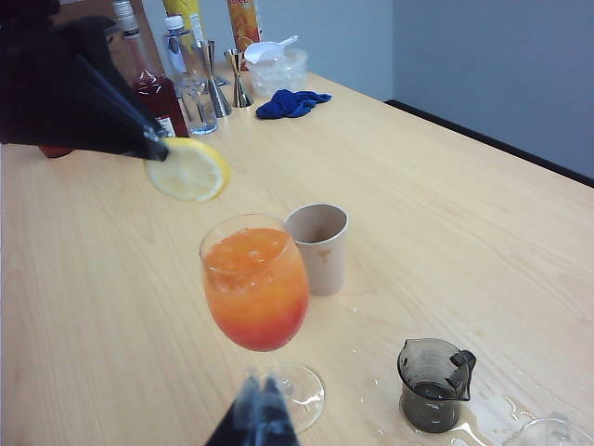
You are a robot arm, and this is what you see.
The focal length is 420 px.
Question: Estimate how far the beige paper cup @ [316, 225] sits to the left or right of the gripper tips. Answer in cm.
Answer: right: 1.9

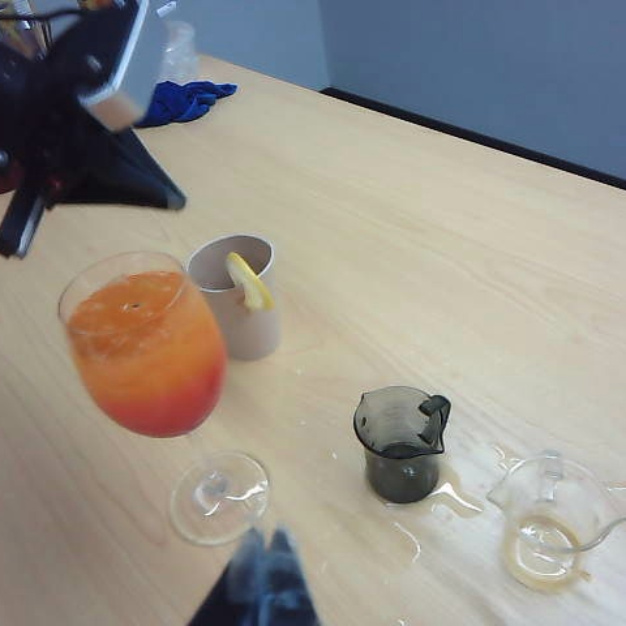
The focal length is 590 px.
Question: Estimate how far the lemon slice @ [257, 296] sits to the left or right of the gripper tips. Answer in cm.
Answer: left: 5.0

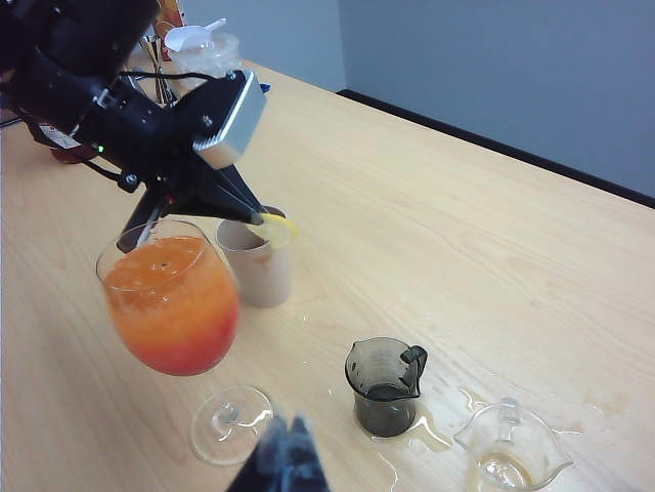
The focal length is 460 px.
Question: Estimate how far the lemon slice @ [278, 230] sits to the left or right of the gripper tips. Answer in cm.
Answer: left: 4.8

